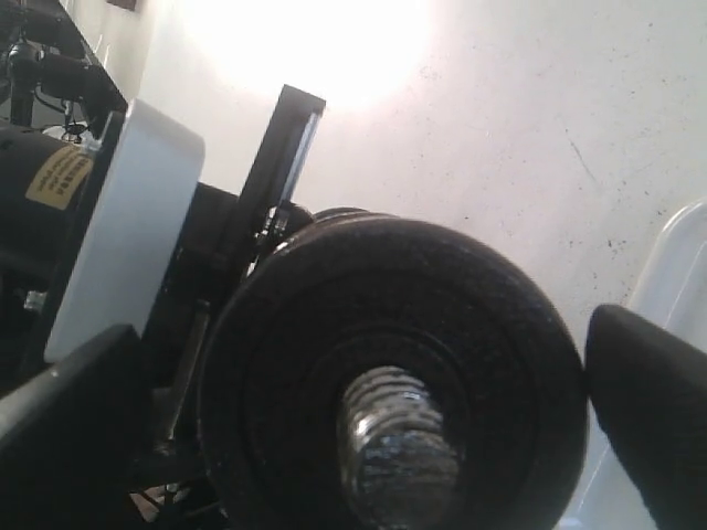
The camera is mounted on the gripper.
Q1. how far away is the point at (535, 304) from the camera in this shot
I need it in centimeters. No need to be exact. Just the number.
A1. 10

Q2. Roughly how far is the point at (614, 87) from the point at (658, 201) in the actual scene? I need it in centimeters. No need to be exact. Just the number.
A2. 7

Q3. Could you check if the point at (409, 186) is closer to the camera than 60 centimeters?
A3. Yep

